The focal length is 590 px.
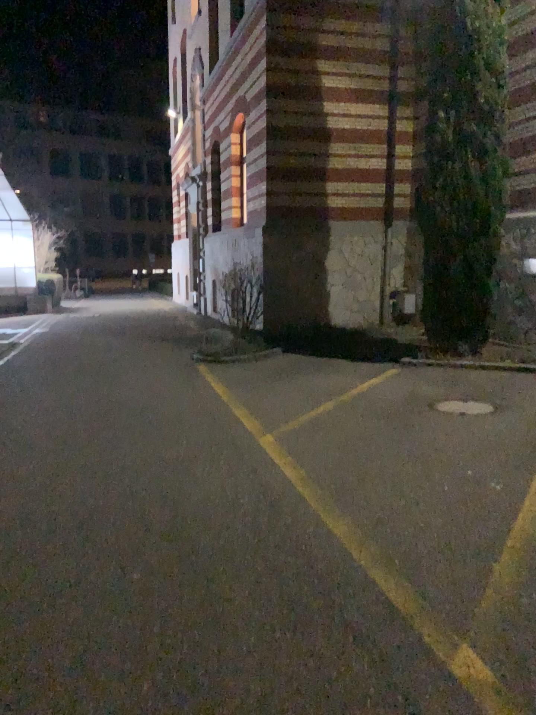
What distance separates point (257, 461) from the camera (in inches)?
184

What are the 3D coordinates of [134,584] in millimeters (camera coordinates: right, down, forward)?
(-654, 1152, 2928)

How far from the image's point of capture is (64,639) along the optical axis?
250cm

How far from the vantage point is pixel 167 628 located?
2557mm

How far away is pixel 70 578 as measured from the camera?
9.82 ft

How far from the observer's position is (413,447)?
492 centimetres

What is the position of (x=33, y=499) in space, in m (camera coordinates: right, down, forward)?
(-1.58, 1.01, 4.02)

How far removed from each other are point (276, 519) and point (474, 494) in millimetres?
1334

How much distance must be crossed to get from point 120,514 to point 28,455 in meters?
1.55

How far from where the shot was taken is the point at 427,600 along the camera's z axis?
2.71 meters

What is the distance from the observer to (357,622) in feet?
8.41

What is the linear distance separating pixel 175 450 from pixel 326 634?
106 inches

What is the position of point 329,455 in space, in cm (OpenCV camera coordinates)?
(50, 85, 478)

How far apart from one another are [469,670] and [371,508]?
1543mm

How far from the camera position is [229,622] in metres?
2.58

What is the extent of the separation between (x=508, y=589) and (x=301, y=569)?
982mm

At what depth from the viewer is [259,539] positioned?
3.38 m
